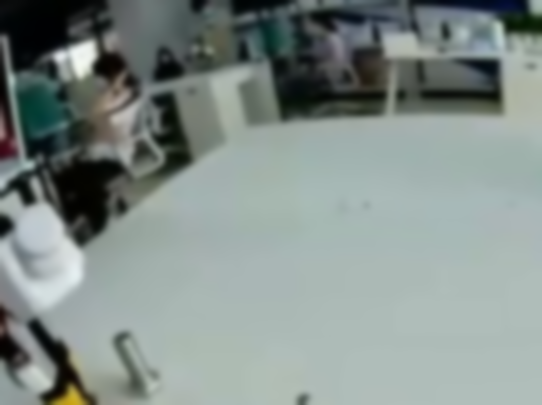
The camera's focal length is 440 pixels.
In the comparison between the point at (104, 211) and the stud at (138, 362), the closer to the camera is the stud at (138, 362).
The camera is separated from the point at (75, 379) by 36.5 centimetres.
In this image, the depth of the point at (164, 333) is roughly 46.5 centimetres.
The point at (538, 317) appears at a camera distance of 36.7 centimetres.
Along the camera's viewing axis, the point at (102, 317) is 52.6 centimetres out.
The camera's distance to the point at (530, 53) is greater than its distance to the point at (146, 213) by 187.7 centimetres.
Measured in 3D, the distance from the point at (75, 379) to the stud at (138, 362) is 7.0 centimetres.
